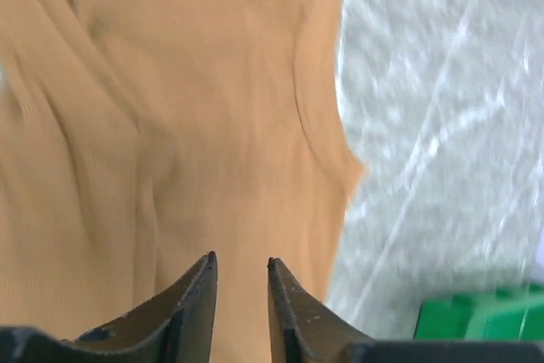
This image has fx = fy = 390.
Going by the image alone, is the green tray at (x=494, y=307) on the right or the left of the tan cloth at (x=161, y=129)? right
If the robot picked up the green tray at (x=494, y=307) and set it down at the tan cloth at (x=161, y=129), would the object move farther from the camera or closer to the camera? closer
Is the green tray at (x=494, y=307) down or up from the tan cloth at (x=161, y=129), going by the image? down
